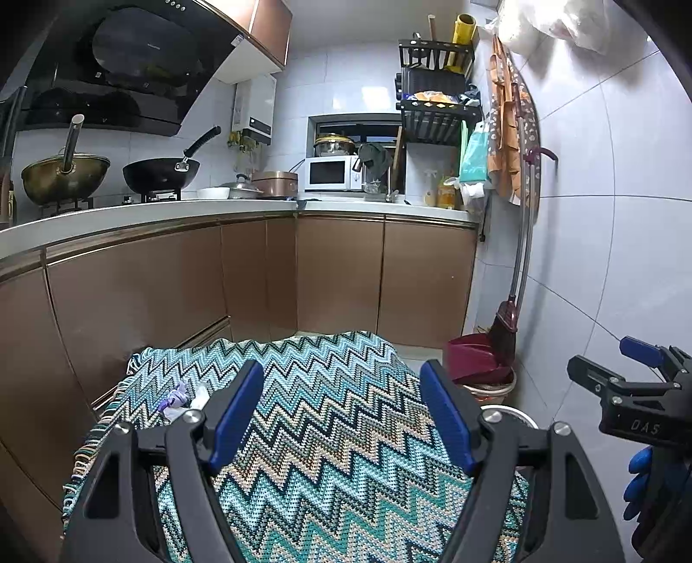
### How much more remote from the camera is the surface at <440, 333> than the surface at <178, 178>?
22.7 in

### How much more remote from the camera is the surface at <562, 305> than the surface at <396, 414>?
7.4 in

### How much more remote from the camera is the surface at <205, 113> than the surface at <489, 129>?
14.7 in

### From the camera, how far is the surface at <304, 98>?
63.4 in

